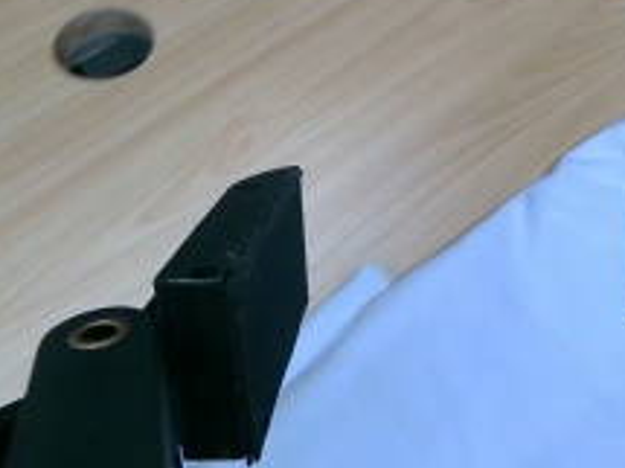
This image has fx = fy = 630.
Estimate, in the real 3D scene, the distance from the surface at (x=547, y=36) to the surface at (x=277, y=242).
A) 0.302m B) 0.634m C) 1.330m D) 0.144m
A
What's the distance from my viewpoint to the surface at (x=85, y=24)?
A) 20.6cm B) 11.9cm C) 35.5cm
C
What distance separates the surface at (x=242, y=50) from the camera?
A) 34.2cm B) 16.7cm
A
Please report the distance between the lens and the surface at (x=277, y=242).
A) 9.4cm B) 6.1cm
A
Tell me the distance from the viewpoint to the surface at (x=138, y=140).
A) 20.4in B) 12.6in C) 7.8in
B
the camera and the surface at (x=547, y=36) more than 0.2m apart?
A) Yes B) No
A
